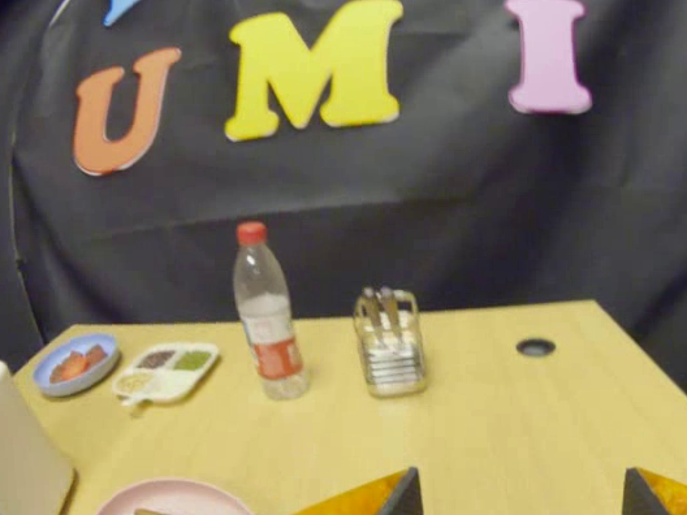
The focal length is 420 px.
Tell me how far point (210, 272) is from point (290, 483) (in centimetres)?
62.5

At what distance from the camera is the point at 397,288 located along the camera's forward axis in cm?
82.9

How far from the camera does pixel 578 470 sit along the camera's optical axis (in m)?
0.276

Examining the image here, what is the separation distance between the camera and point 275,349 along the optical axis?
1.612ft

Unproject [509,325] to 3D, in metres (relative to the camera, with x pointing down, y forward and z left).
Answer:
(0.121, 0.596, -0.251)

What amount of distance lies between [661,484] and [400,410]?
368mm

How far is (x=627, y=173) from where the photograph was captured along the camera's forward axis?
25.99 inches

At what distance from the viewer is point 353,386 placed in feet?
1.659

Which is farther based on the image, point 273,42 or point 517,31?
point 273,42

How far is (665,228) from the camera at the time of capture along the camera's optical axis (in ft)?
2.101

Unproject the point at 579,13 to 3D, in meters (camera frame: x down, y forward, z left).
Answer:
(-0.582, 0.607, -0.382)

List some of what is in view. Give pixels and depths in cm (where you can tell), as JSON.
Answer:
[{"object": "small divided dish", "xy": [167, 368]}, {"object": "white toaster", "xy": [7, 457]}, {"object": "blue plate", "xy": [74, 363]}, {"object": "water bottle", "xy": [268, 314]}, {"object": "metal rack", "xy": [388, 341], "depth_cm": 47.0}, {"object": "wooden table", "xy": [502, 424], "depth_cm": 37.1}]

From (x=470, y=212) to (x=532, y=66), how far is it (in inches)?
13.87

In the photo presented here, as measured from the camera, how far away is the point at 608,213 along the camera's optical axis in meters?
0.692

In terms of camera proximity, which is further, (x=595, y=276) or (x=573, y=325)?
(x=595, y=276)

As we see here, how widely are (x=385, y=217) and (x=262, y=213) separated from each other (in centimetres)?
25.7

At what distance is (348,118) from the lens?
2.568 feet

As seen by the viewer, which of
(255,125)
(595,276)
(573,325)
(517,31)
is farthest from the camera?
(255,125)
